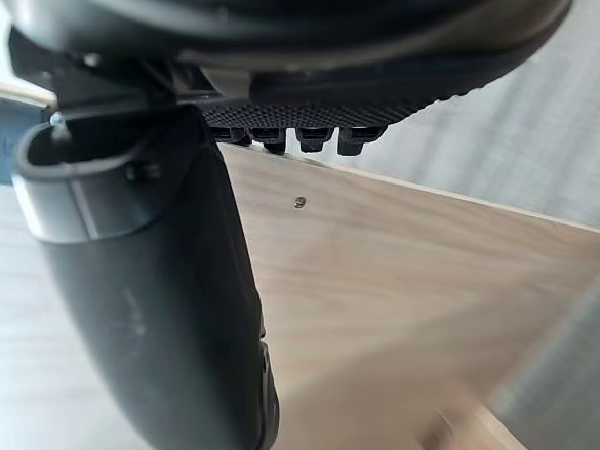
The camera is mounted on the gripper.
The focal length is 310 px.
Which of pixel column 484, row 179 or pixel column 48, row 245 is the shorter distance from the camera?
(A) pixel column 48, row 245
(B) pixel column 484, row 179
-> A
From pixel column 48, row 245, how far is pixel column 594, row 346?
(A) 339 cm
(B) 73 cm
(C) 157 cm
-> B
camera to pixel column 493, row 146 longer than camera to pixel column 10, row 432?
(A) No
(B) Yes
-> B
Is pixel column 594, row 346 more than 100 cm from where the picture was taken?
(A) Yes
(B) No
-> B
Give the depth of pixel column 262, row 380 relative to the camera.
(A) 8 cm
(B) 4 cm
-> A
What's the depth of pixel column 36, row 244 in this frame?
(A) 21 cm
(B) 11 cm
-> A
